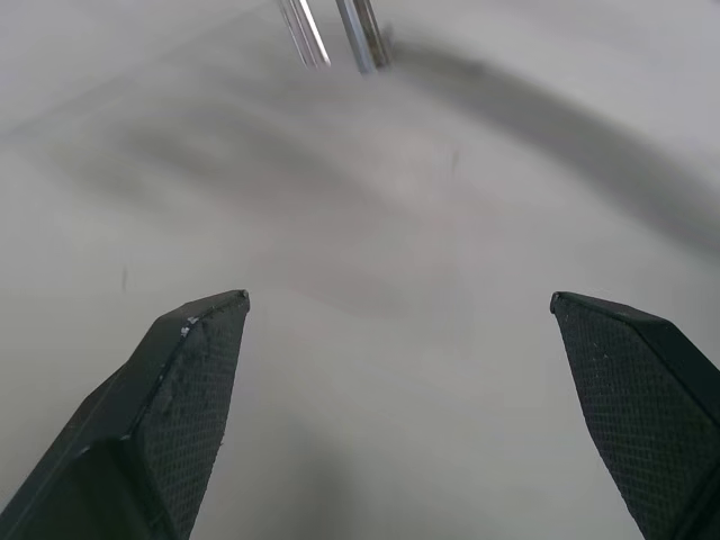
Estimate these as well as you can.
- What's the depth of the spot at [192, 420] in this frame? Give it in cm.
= 7.0
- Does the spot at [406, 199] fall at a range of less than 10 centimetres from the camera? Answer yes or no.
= No
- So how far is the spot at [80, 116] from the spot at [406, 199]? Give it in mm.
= 152
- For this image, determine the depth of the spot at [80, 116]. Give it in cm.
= 19.7
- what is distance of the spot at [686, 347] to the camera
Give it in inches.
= 2.7
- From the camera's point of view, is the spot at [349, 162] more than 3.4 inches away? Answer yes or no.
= Yes
